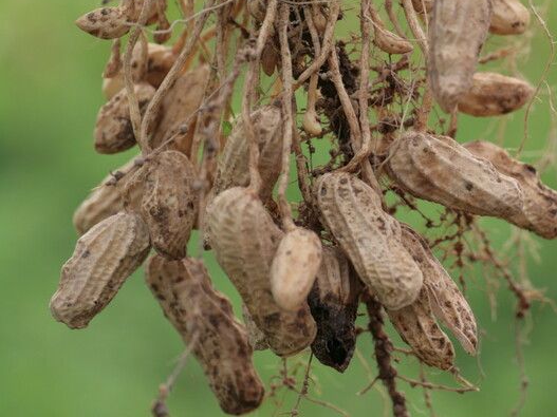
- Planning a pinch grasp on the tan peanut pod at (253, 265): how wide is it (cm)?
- 1.4 cm.
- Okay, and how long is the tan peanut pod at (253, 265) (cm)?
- 4.0 cm.
